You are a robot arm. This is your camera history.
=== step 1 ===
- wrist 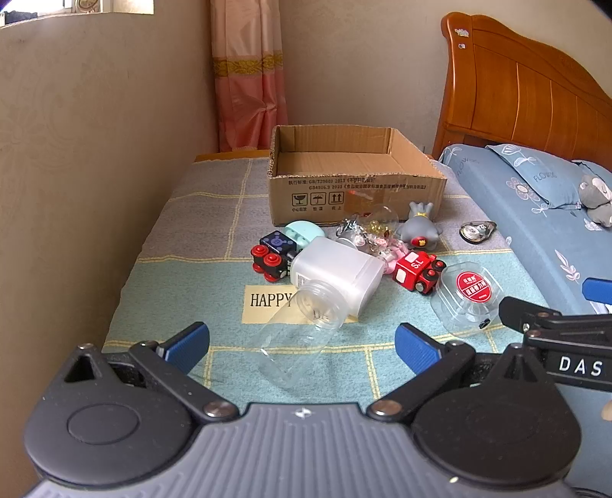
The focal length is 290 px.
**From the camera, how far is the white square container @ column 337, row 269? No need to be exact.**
28 centimeters.

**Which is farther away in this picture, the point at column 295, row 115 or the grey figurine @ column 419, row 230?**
The point at column 295, row 115.

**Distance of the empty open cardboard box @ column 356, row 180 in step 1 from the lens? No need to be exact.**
35 centimeters.

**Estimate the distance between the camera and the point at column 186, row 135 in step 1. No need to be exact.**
66 centimeters.

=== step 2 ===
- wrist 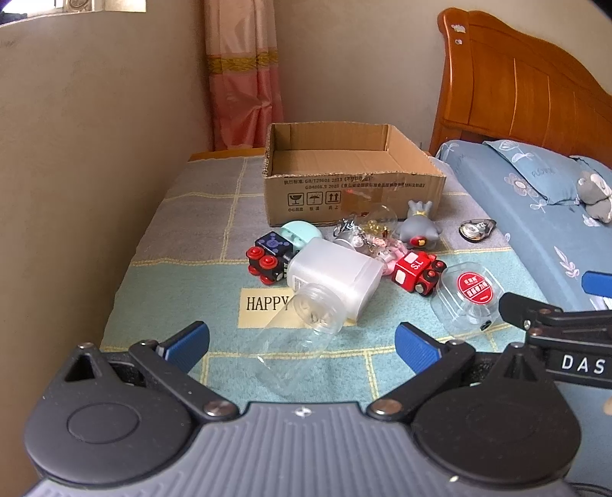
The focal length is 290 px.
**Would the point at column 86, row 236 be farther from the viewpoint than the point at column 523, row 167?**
No.

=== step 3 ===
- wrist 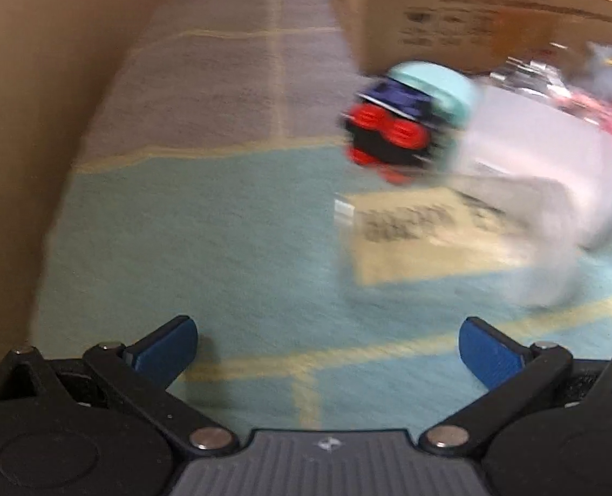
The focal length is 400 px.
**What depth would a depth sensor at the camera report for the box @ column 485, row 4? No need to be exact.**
21 centimeters.

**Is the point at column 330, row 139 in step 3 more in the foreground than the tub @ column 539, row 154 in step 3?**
No.

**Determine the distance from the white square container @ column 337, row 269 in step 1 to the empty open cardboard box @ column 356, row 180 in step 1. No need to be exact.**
14 centimeters.

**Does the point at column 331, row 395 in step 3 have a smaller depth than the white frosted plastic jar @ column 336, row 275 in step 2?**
Yes.

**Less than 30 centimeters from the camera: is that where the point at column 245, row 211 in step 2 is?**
No.

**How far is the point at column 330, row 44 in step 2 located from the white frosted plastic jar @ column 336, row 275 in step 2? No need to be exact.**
110 centimeters.

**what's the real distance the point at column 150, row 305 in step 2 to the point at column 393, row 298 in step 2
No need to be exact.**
27 centimeters.

